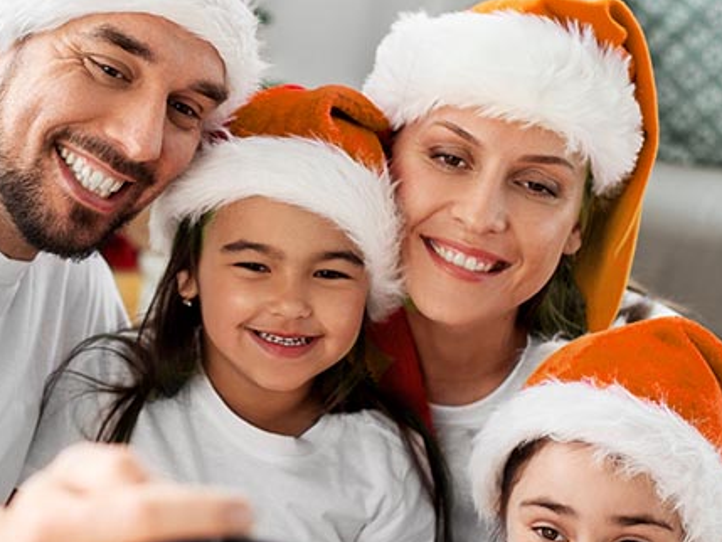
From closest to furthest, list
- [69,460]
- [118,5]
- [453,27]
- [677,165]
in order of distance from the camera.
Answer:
[69,460], [118,5], [453,27], [677,165]

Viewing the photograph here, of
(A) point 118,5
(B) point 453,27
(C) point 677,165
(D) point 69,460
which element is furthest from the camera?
(C) point 677,165

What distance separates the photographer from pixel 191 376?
1554 mm

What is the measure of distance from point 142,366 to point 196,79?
0.96 ft

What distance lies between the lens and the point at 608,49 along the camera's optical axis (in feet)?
5.40

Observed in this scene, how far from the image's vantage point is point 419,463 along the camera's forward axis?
5.12 ft

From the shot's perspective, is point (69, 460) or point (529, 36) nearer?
point (69, 460)

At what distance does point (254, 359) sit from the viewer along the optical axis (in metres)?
1.49

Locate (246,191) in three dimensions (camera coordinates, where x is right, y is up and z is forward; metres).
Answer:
(-0.11, 0.08, 1.50)

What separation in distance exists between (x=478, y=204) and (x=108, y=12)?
40cm

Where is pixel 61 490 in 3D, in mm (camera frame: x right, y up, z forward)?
(-127, -94, 665)

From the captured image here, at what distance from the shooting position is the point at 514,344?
1722 millimetres

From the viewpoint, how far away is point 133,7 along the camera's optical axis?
4.53 feet

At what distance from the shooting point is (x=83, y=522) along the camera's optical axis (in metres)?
0.65

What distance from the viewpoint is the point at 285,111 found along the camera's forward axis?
61.6 inches

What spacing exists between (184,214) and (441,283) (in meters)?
0.26

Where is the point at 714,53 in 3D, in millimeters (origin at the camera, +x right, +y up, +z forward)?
(654, 404, 2995)

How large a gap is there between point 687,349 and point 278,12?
299 cm

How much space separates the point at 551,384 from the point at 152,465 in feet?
1.23

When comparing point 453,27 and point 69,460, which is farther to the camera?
point 453,27

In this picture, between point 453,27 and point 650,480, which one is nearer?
point 650,480

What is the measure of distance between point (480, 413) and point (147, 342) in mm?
352

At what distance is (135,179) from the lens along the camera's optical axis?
1.39 meters
